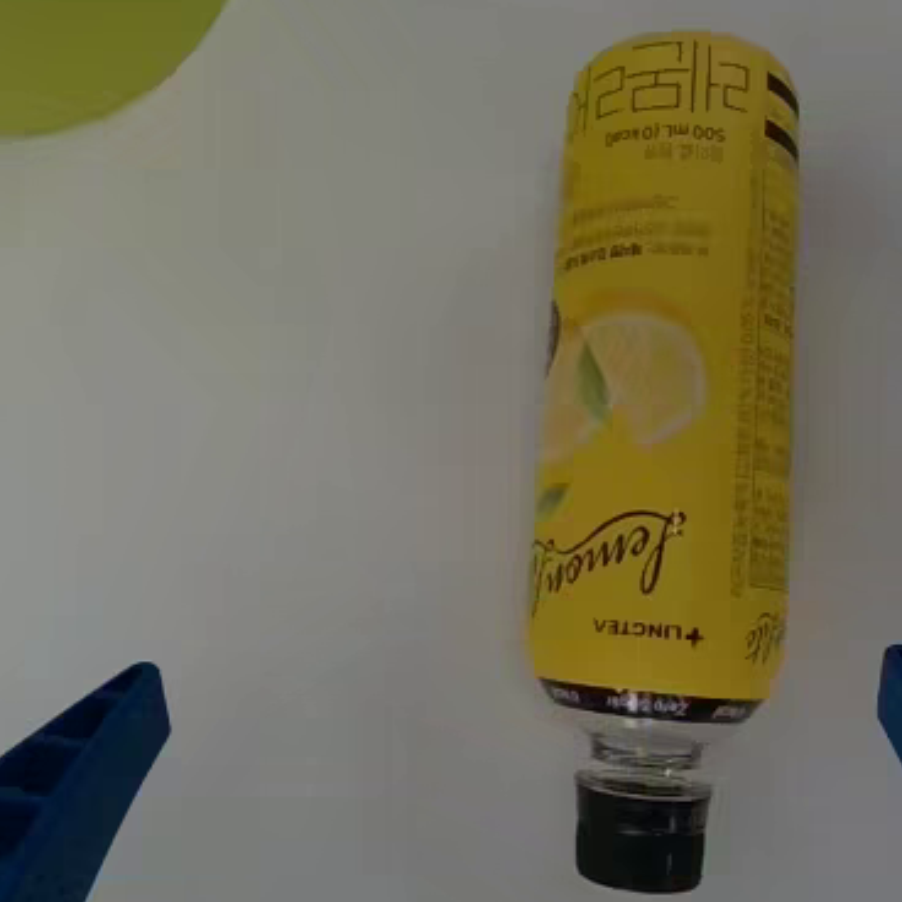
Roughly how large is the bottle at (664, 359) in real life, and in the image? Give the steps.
True size ≈ 20.2 cm
Edges: (650, 891), (673, 36)
Size in pixels = √((673 - 650)² + (891 - 36)²) = 855 px
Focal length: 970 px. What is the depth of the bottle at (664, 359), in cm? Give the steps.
Distance = focal length × true size / size in pixels = 970 × 20.2 / 855 = 22.9 cm
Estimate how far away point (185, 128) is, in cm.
34.7
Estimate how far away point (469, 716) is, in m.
0.27
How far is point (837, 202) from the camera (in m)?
0.28
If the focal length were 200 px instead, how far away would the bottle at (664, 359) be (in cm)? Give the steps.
Distance = focal length × true size / size in pixels = 200 × 20.2 / 855 = 4.7 cm
